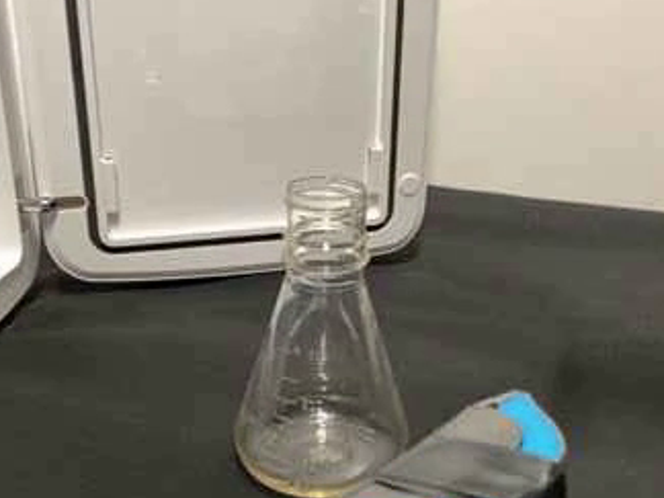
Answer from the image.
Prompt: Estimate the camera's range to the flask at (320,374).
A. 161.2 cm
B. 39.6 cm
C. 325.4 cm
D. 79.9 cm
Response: B. 39.6 cm

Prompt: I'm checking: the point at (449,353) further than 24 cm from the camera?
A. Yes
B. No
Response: A. Yes

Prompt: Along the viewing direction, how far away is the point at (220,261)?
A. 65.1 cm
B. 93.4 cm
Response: A. 65.1 cm

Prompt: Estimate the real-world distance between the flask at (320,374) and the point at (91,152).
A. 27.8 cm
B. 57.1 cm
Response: A. 27.8 cm

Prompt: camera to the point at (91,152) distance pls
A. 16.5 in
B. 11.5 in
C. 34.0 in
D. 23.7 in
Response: D. 23.7 in

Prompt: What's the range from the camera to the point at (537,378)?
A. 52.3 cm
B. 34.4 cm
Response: A. 52.3 cm

